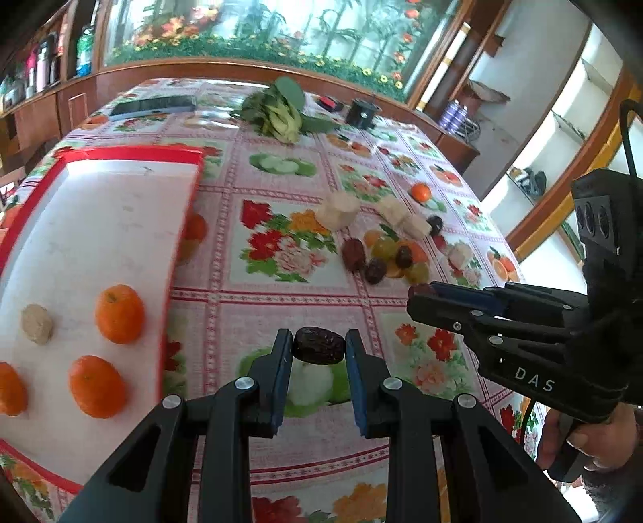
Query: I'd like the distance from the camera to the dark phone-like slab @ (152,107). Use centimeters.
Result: 28.4 centimeters
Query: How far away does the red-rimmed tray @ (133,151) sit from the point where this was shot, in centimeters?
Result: 18.7 centimeters
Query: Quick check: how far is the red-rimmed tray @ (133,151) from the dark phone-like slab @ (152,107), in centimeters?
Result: 20.3 centimeters
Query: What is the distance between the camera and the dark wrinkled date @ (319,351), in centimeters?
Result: 11.0 centimeters
